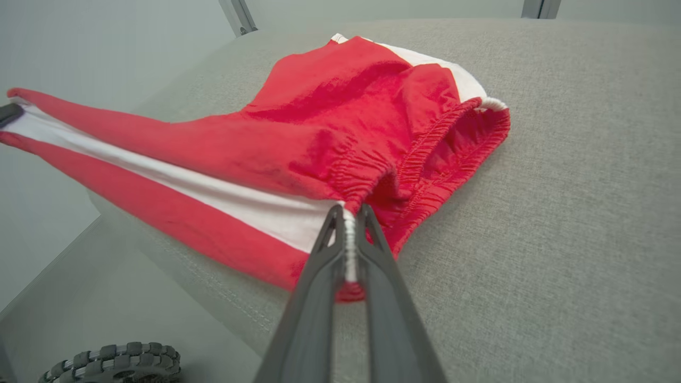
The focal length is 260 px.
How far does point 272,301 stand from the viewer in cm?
20.2

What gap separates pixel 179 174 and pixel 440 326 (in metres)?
0.173

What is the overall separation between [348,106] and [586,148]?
202 millimetres

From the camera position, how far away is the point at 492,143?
0.194 metres

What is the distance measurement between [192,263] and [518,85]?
344 mm

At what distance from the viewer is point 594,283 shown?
139 millimetres

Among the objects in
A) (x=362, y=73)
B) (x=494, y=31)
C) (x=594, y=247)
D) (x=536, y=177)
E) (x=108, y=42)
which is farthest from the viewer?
(x=108, y=42)

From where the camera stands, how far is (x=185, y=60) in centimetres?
87.3

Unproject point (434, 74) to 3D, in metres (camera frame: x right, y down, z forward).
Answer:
(0.084, -0.102, 0.230)

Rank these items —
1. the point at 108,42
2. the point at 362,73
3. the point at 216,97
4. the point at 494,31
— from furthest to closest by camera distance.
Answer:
the point at 108,42, the point at 216,97, the point at 494,31, the point at 362,73

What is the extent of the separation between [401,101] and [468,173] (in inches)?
3.76

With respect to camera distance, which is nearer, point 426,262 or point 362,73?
point 426,262

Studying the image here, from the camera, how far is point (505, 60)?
26.8 cm

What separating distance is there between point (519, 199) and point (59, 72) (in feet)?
3.191

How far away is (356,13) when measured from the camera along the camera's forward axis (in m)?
0.821

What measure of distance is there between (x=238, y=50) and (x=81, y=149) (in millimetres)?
425

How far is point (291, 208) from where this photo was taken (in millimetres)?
122

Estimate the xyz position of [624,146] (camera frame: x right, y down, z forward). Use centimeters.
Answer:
(20.2, -3.1, 17.6)

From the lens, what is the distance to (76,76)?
2.119ft

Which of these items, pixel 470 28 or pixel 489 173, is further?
pixel 470 28

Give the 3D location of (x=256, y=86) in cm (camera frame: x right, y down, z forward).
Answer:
(-11.9, -14.9, 37.5)

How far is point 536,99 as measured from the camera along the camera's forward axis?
222 mm

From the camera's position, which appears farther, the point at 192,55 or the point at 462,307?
the point at 192,55
